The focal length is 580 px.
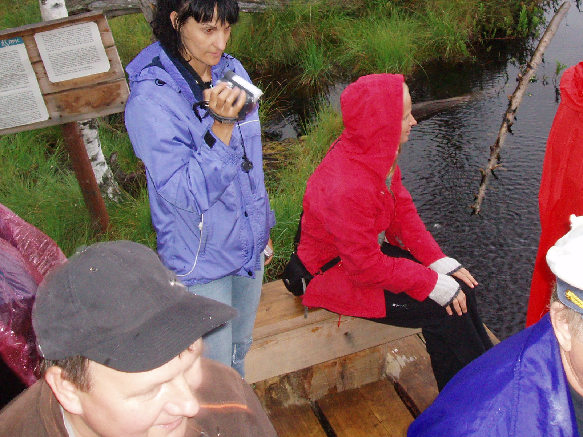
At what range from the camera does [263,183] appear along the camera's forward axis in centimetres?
250

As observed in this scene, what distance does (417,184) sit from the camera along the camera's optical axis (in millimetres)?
5533

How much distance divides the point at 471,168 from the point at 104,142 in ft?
12.0

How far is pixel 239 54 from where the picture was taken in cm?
813

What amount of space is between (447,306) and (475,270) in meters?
2.22

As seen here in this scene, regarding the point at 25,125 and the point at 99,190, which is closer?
the point at 25,125

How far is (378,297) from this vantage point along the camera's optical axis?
2528 mm

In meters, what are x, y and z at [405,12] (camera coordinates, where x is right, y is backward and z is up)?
(1.69, -8.32, 3.07)

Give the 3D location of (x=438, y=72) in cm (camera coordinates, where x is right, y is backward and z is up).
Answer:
(204, -776, 201)

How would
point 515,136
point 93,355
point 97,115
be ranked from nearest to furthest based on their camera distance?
point 93,355, point 97,115, point 515,136

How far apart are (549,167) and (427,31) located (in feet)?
20.3

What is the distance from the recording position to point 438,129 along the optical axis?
21.0 ft

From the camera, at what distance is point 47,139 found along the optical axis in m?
6.10

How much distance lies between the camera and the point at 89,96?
3.22 meters

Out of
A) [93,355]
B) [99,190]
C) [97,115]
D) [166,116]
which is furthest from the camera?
[99,190]

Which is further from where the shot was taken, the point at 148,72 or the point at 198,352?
the point at 148,72

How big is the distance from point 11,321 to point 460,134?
525cm

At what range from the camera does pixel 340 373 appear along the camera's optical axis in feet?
9.38

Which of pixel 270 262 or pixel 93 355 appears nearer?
pixel 93 355

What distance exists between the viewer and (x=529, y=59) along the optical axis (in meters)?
7.56

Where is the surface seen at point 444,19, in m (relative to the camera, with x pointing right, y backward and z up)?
(2.19, -7.96, 2.84)

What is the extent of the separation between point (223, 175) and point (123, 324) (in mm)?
1041

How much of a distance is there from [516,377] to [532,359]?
6 cm
